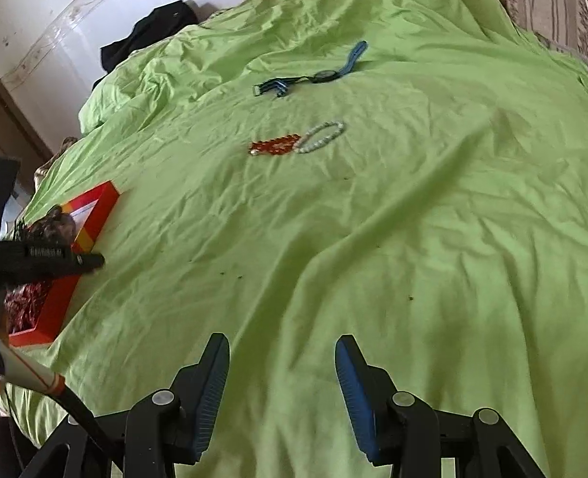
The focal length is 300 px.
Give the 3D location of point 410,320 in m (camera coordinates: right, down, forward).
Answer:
(0.064, 0.043, 0.147)

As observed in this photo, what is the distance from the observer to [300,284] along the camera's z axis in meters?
0.181

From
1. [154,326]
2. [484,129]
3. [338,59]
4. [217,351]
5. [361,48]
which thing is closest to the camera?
[217,351]

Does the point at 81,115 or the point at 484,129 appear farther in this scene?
the point at 81,115

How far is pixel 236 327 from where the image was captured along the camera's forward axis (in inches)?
7.09

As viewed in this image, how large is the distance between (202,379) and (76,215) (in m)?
0.473

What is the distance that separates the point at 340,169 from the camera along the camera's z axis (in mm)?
268

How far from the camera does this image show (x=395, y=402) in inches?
2.81

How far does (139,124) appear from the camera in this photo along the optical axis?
596 mm

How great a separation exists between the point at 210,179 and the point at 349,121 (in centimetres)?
17.6

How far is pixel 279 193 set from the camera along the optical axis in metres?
0.270

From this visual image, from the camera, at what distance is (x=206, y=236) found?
26.1 cm

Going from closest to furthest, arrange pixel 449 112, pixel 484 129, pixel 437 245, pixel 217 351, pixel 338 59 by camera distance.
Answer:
pixel 217 351
pixel 437 245
pixel 484 129
pixel 449 112
pixel 338 59

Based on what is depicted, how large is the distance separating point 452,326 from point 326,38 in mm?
560

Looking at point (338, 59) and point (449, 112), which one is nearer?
point (449, 112)

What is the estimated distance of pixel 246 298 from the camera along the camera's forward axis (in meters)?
0.195

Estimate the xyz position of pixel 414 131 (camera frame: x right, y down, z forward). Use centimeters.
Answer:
(12.4, -11.2, 27.4)

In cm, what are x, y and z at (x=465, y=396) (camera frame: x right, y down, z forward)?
(8.5, 7.4, 11.1)

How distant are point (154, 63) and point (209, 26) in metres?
0.172

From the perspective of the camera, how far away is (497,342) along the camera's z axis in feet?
0.392

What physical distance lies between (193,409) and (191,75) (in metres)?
0.689

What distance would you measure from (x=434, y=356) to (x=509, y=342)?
4.3 cm

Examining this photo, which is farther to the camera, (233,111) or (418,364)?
(233,111)
